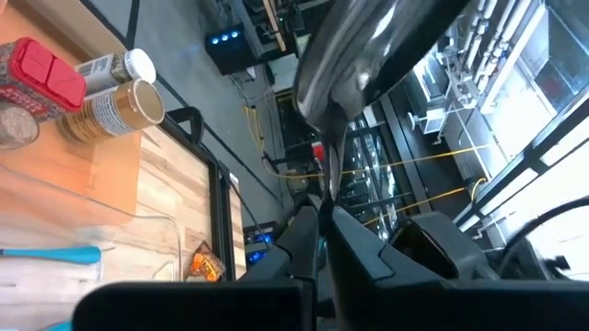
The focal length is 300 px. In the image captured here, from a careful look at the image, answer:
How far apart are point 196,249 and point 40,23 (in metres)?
0.44

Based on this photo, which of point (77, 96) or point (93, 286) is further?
point (93, 286)

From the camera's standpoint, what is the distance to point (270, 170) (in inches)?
196.32

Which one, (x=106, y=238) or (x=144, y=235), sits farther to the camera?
(x=144, y=235)

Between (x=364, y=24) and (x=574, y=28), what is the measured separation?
216.7 cm

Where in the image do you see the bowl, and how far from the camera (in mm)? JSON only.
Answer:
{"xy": [359, 55], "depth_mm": 105}

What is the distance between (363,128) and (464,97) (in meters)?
1.70

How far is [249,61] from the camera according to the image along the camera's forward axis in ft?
12.39

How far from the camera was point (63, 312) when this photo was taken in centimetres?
31.6

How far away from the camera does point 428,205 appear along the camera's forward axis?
4306 mm

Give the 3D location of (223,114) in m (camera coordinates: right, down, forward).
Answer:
(-0.870, -0.641, 3.542)

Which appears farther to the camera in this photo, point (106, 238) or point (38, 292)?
point (106, 238)

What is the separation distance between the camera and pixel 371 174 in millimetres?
4748

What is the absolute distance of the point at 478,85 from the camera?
333.7 centimetres

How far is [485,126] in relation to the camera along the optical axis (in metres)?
3.43

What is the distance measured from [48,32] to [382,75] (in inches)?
18.14

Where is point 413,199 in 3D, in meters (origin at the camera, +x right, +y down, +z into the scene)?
(1.739, 0.469, 4.407)

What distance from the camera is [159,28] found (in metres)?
2.55
